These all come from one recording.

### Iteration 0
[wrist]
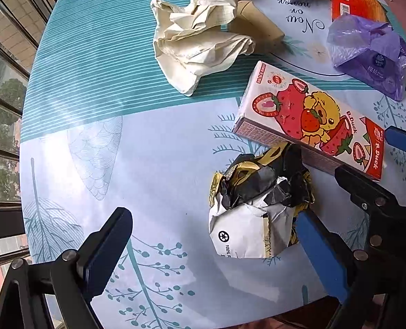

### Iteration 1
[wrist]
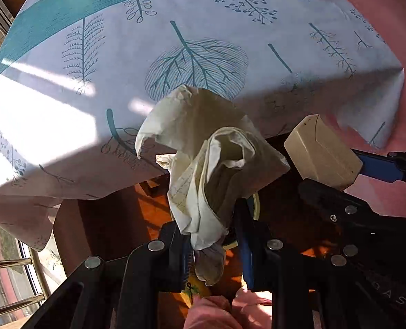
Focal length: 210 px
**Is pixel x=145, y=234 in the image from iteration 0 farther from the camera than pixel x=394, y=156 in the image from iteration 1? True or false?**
true


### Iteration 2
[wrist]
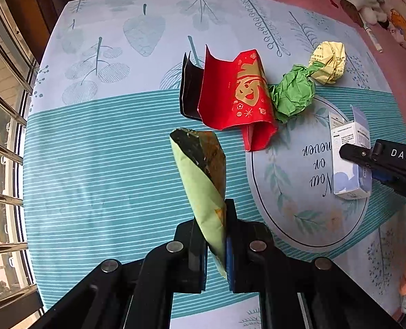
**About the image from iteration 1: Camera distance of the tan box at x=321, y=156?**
4.7 in

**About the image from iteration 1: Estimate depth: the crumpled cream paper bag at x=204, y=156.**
3.6 in

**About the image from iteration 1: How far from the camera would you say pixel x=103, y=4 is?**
8.6 in

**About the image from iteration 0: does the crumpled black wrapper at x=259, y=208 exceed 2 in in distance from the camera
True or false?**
true

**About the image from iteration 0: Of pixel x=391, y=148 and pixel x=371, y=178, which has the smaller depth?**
pixel x=371, y=178

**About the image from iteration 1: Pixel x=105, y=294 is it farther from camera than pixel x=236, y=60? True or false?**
false

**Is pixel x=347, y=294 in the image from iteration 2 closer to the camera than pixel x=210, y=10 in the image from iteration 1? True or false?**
true

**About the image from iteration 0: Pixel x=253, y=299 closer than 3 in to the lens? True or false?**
false

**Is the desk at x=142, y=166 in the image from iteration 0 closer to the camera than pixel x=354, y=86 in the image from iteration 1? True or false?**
true

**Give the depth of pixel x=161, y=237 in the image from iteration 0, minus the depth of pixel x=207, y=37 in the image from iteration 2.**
-3.0 in

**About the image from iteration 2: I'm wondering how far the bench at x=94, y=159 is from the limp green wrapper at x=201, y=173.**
5.9 in

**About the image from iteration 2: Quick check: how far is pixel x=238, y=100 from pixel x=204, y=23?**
6.4 in

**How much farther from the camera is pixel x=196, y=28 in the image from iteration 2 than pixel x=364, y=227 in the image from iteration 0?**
2.9 in

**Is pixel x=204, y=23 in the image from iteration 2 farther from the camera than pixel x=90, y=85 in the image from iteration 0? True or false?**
true

